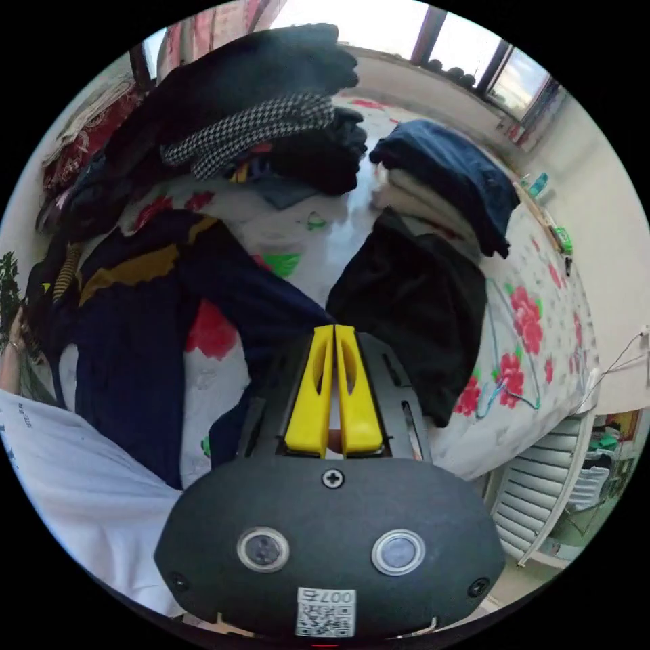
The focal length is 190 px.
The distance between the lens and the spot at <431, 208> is 32.8 centimeters.
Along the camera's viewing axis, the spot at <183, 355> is 26.1 centimeters out.
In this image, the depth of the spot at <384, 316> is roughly 28.1 centimeters.
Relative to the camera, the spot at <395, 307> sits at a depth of 28.3 centimeters.
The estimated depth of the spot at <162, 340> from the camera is 25.3 centimeters.
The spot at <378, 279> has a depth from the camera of 27.3 centimeters.
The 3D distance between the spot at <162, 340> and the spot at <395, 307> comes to 39.3 centimeters.
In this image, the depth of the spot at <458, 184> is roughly 24.2 centimeters.
